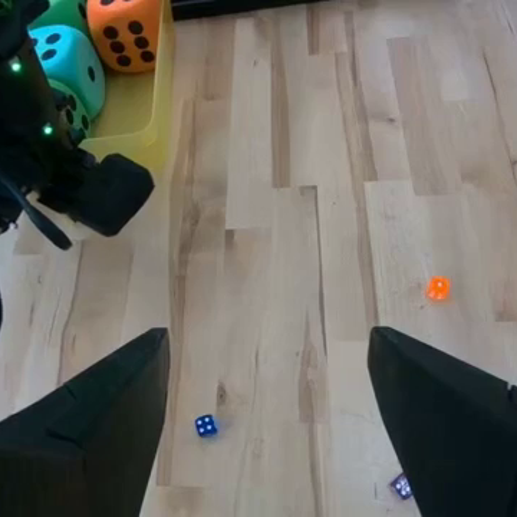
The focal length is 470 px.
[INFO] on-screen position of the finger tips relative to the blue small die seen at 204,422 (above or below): above
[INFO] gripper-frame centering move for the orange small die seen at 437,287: right 16 cm, then down 9 cm
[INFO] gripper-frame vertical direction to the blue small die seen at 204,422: down
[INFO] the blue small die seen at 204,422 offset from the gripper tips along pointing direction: 19 cm
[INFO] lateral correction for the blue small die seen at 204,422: left
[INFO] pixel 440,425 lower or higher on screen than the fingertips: lower
